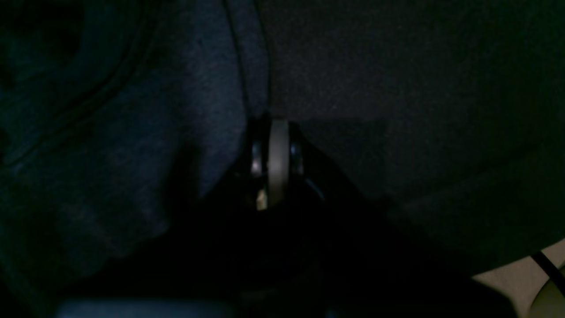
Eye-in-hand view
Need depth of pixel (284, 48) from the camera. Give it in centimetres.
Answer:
9.6 cm
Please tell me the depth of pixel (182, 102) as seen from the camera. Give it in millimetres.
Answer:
101 mm
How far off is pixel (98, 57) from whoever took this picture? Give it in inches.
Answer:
3.8 in
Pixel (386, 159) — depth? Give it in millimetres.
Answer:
107 mm
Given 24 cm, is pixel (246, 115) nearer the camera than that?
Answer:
yes
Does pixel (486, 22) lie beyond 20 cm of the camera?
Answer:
no
